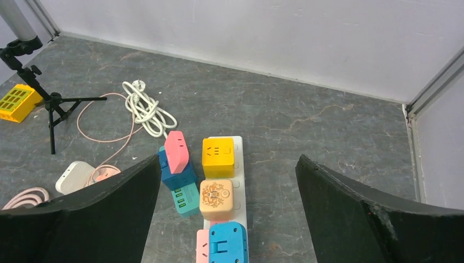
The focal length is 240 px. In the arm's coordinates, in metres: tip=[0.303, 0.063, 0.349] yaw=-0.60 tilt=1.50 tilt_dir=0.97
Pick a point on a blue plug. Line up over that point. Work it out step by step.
Blue plug: at (227, 244)
Going straight down, the gripper lands at: (232, 234)
Error right in the picture ~ -0.007 m
Error up in the picture ~ -0.011 m
Picture right, in the arm's axes = (cos(yaw), sin(yaw)) = (cos(-0.60), sin(-0.60)) = (0.825, -0.565)
Picture up, in the arm's axes = (-sin(yaw), cos(yaw)) = (0.565, 0.825)
Move = error right * picture right + error up * picture up = -0.007 * (0.825, -0.565) + (-0.011) * (0.565, 0.825) = (-0.012, -0.005) m
Goal = tip + move = (0.303, 0.063) + (-0.012, -0.005) = (0.291, 0.058) m
Distance to move = sqrt((-0.012)**2 + (-0.005)**2) = 0.013 m
Lined up to begin with (within 0.02 m)? 0.013 < 0.02, so yes
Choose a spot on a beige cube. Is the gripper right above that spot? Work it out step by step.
Beige cube: at (216, 199)
Going straight down, the gripper lands at: (232, 234)
Error right in the picture ~ -0.027 m
Error up in the picture ~ 0.062 m
Picture right, in the arm's axes = (cos(yaw), sin(yaw)) = (cos(-0.60), sin(-0.60)) = (0.825, -0.565)
Picture up, in the arm's axes = (-sin(yaw), cos(yaw)) = (0.565, 0.825)
Move = error right * picture right + error up * picture up = -0.027 * (0.825, -0.565) + 0.062 * (0.565, 0.825) = (0.013, 0.066) m
Goal = tip + move = (0.303, 0.063) + (0.013, 0.066) = (0.316, 0.129) m
Distance to move = sqrt(0.013**2 + 0.066**2) = 0.067 m
Lined up (within 0.02 m)? 0.067 >= 0.02, so no
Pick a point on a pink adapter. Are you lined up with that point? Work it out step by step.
Pink adapter: at (176, 152)
Going straight down, the gripper lands at: (232, 234)
Error right in the picture ~ -0.091 m
Error up in the picture ~ 0.124 m
Picture right, in the arm's axes = (cos(yaw), sin(yaw)) = (cos(-0.60), sin(-0.60)) = (0.825, -0.565)
Picture up, in the arm's axes = (-sin(yaw), cos(yaw)) = (0.565, 0.825)
Move = error right * picture right + error up * picture up = -0.091 * (0.825, -0.565) + 0.124 * (0.565, 0.825) = (-0.005, 0.154) m
Goal = tip + move = (0.303, 0.063) + (-0.005, 0.154) = (0.298, 0.217) m
Distance to move = sqrt((-0.005)**2 + 0.154**2) = 0.154 m
Lined up (within 0.02 m)? 0.154 >= 0.02, so no
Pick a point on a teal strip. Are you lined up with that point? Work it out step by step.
Teal strip: at (185, 198)
Going straight down, the gripper lands at: (232, 234)
Error right in the picture ~ -0.090 m
Error up in the picture ~ 0.084 m
Picture right, in the arm's axes = (cos(yaw), sin(yaw)) = (cos(-0.60), sin(-0.60)) = (0.825, -0.565)
Picture up, in the arm's axes = (-sin(yaw), cos(yaw)) = (0.565, 0.825)
Move = error right * picture right + error up * picture up = -0.090 * (0.825, -0.565) + 0.084 * (0.565, 0.825) = (-0.027, 0.120) m
Goal = tip + move = (0.303, 0.063) + (-0.027, 0.120) = (0.276, 0.183) m
Distance to move = sqrt((-0.027)**2 + 0.120**2) = 0.123 m
Lined up (within 0.02 m)? 0.123 >= 0.02, so no
